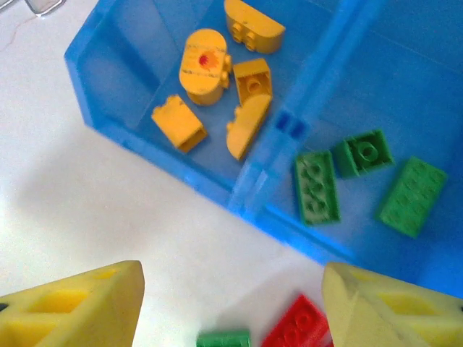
<question>Seen by the camera, which item is not farther left, the yellow lego at pixel (174,117) or the green brick at pixel (407,205)?</question>
<answer>the green brick</answer>
<question>To bring the green brick at pixel (407,205) horizontally closer to the yellow lego at pixel (174,117), is moving it leftward in the image the wrong way?</question>
<answer>no</answer>
<question>If this photo were flipped left-to-right, on which side would the translucent blue plastic tray at pixel (359,66) appear, left or right?</question>
<answer>left</answer>
